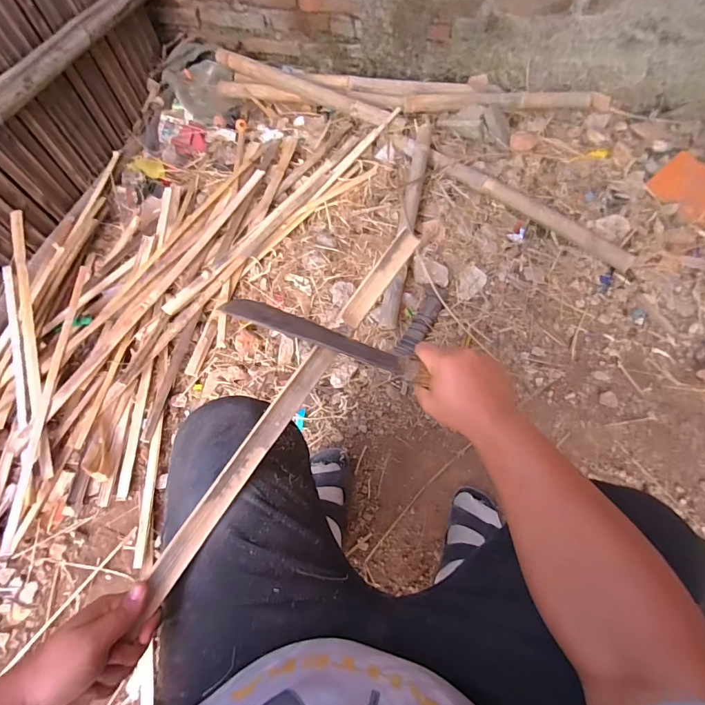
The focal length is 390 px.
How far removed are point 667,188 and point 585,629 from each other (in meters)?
1.200

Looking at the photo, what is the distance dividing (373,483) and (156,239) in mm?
873

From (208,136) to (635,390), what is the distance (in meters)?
1.419

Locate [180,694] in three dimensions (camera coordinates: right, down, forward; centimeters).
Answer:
(-17.3, 34.1, 37.5)

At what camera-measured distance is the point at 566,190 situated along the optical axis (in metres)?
1.076

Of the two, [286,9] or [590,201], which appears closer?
[590,201]

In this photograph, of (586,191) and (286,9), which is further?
(286,9)

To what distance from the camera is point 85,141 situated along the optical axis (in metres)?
1.157

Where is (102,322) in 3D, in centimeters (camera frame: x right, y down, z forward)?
(-62.0, -7.2, 95.4)

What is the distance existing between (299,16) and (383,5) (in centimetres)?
27.8

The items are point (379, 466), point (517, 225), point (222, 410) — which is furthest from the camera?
point (517, 225)

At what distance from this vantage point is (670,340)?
936mm

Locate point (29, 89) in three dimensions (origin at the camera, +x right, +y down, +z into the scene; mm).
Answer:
(-781, -631, 944)

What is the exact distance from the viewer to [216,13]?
1.335 metres

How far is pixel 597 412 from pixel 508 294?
0.338 meters

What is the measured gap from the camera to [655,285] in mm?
974

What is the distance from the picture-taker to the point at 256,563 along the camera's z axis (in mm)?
403

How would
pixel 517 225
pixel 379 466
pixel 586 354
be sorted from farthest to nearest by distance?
pixel 517 225 → pixel 586 354 → pixel 379 466

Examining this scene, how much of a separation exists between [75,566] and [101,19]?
139.1 centimetres

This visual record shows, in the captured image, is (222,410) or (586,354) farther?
(586,354)

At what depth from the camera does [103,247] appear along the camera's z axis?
3.689 feet

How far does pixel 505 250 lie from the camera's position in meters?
1.021

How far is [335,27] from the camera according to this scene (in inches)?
49.88
